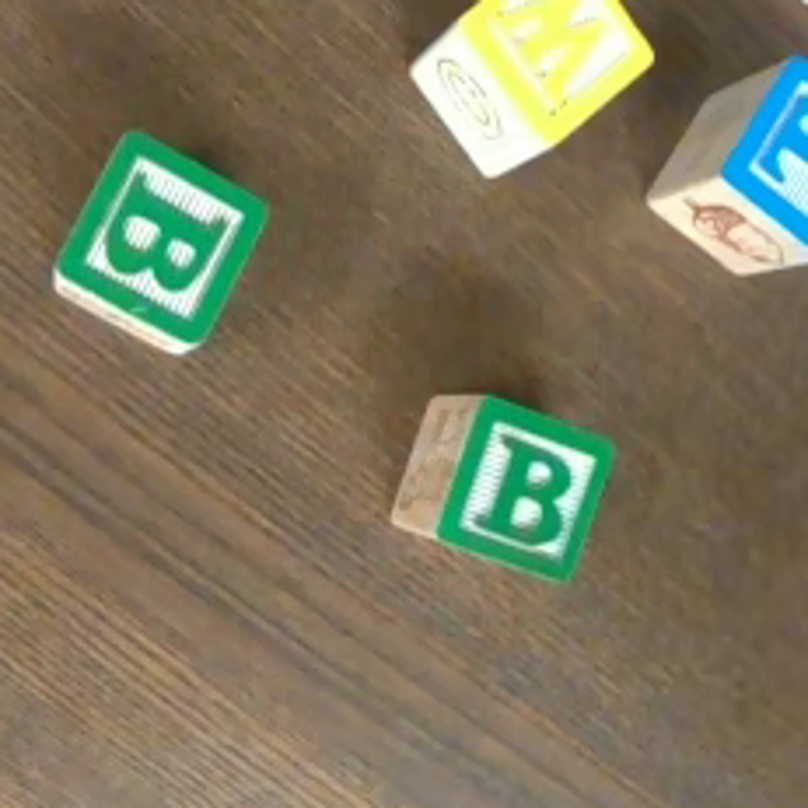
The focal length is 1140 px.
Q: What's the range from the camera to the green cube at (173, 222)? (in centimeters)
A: The green cube at (173, 222) sits about 20.7 centimeters away.
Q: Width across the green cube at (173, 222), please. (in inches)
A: About 1.2 inches, judging by the image.
